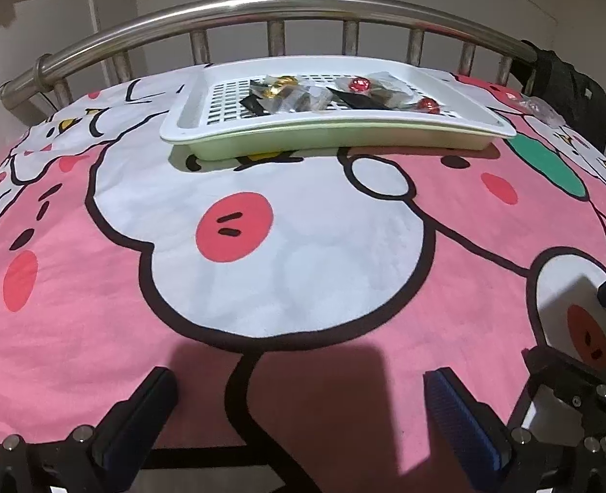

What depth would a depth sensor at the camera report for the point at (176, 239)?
161 mm
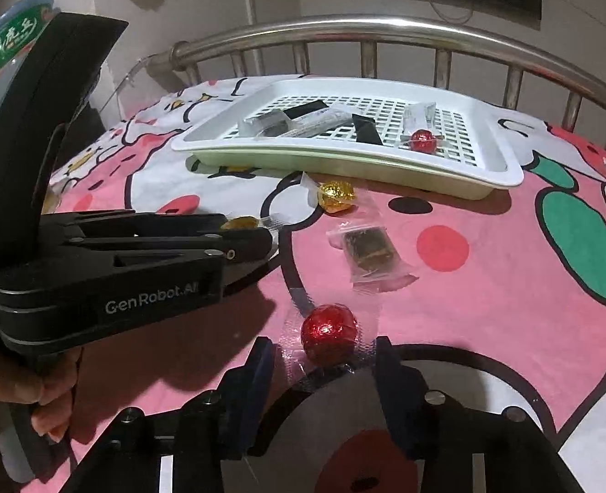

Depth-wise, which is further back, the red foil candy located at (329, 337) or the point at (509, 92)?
the point at (509, 92)
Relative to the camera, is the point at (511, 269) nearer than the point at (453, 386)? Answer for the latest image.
no
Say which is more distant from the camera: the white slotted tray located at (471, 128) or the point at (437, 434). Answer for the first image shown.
the white slotted tray located at (471, 128)
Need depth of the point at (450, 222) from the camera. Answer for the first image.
174 mm
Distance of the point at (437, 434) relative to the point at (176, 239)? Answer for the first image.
162 mm
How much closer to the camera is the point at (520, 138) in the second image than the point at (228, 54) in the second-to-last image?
175 mm
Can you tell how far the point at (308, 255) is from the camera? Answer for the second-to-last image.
152 mm
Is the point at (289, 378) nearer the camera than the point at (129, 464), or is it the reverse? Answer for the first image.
the point at (129, 464)
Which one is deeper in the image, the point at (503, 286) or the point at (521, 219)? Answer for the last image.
the point at (521, 219)
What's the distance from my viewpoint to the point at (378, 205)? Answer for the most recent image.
195 mm
